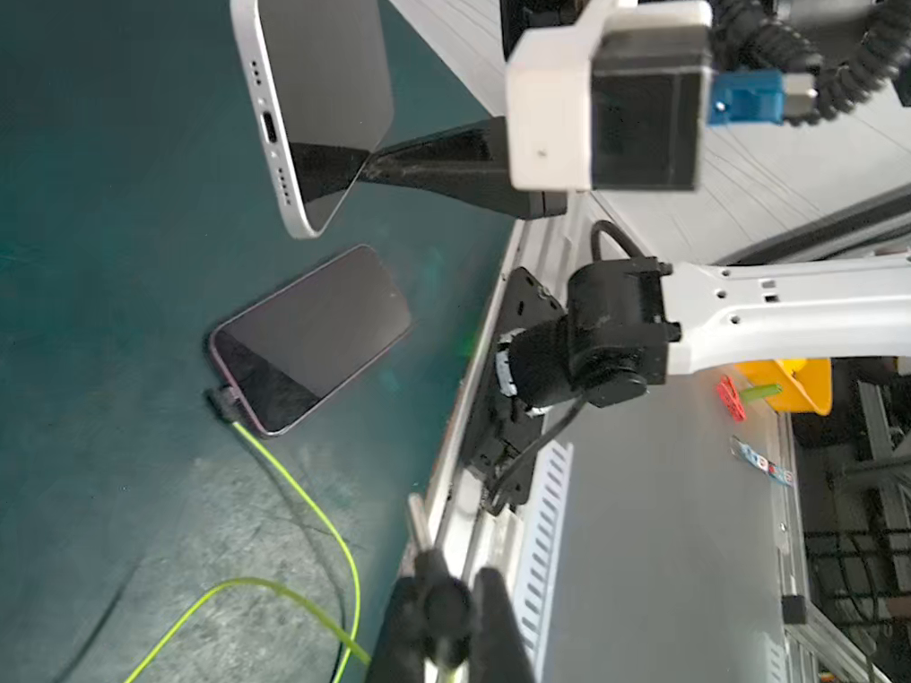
- How much is the width of the purple-edged phone located at (288, 352) (centimeters)?
- 7 centimeters
